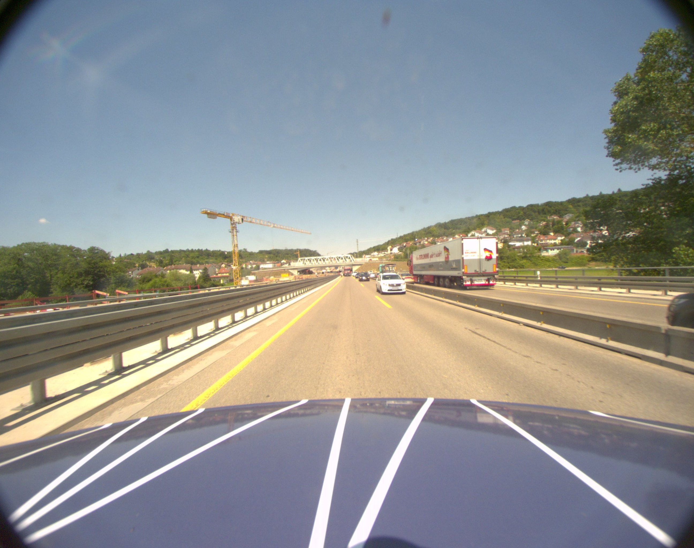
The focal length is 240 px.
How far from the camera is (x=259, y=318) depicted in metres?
9.42

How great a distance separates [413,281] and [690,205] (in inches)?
741

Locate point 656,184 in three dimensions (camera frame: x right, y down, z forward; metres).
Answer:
(26.46, -7.87, 20.91)

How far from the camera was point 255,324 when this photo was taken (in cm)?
832

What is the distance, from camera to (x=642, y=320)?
7.10 metres

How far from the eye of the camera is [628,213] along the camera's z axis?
1885 centimetres

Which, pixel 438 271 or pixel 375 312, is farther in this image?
pixel 438 271

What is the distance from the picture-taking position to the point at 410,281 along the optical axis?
24957 millimetres

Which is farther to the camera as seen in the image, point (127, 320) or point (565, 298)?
point (565, 298)

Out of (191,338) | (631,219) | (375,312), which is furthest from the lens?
(631,219)

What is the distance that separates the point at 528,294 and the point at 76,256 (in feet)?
322

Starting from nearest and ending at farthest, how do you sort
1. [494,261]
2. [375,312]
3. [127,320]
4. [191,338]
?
[127,320] < [191,338] < [375,312] < [494,261]

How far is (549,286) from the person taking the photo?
59.3 feet

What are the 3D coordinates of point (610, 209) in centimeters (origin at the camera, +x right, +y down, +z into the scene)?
(2213, -567, 2056)

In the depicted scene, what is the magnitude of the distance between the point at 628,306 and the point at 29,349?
16.0m

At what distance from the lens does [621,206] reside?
19837 mm

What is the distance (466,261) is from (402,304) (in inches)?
283

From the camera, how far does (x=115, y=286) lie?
69847 mm

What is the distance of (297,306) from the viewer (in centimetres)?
1295

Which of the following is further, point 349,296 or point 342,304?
point 349,296

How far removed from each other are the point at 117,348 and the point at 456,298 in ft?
33.9

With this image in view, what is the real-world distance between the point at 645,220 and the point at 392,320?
24224mm

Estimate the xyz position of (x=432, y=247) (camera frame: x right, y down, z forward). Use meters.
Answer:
(8.13, -2.87, 23.64)
